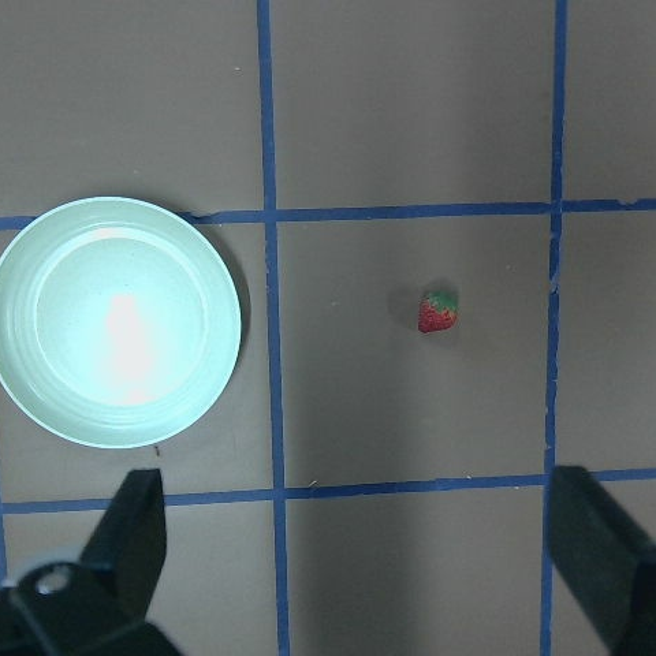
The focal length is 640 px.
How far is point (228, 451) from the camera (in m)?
0.541
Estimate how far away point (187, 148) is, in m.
0.507
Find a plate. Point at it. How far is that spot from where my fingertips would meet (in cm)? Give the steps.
Where the fingertips would meet: at (354, 480), depth ≈ 15.9 cm
Plate: at (114, 323), depth ≈ 51.4 cm
Ahead = object depth − fingertip depth = 51.4 − 15.9 = 35.5 cm
Right of the fingertips ≈ -16.8 cm
Down from the fingertips ≈ -4.1 cm
Total distance = √(ahead² + right² + down²) = √(35.5² + (-16.8)² + (-4.1)²) = 39.5 cm
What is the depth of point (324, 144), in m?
0.514
